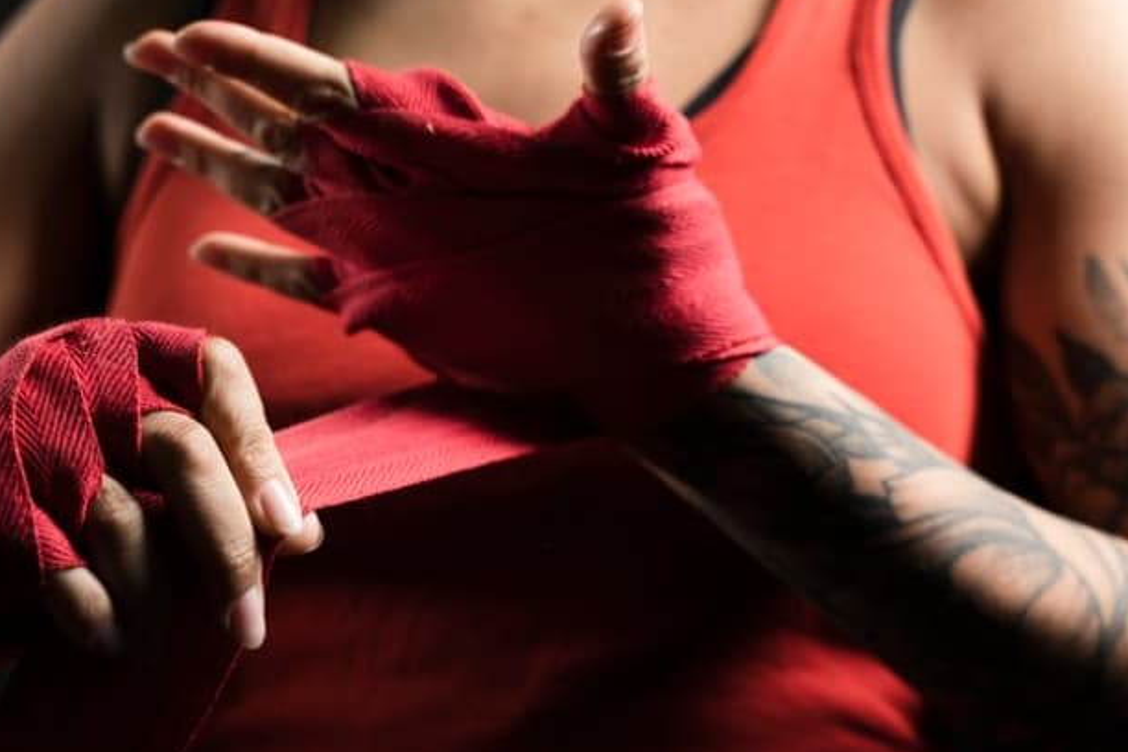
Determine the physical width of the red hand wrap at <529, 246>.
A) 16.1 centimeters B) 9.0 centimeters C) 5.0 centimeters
B
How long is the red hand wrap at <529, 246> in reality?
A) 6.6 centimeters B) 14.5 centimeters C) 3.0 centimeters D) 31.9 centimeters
B
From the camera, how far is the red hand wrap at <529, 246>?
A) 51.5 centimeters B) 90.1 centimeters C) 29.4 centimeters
B
